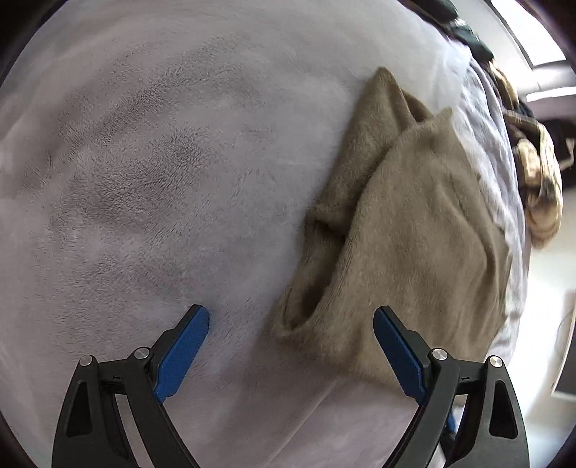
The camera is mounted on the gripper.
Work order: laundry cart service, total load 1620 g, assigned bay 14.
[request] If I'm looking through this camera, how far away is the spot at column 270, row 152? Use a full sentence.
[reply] The estimated depth of the spot at column 270, row 152 from the camera is 11.9 centimetres.
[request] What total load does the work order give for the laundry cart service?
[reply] 1620 g
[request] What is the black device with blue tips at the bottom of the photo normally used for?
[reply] Gripping and picking up objects
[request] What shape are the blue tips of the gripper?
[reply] Rounded, like blunt fingertips
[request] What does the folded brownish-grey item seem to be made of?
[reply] Soft fabric
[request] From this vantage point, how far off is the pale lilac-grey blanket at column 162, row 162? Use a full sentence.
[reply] Relative to the camera, the pale lilac-grey blanket at column 162, row 162 sits at a depth of 9.4 centimetres.
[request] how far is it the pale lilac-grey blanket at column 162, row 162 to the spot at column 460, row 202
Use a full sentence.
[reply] distance from the pale lilac-grey blanket at column 162, row 162 to the spot at column 460, row 202 is roughly 25.4 centimetres
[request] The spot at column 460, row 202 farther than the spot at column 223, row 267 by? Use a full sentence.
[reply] Subtracting the depth of the spot at column 223, row 267 from that of the spot at column 460, row 202 gives 6.3 centimetres.
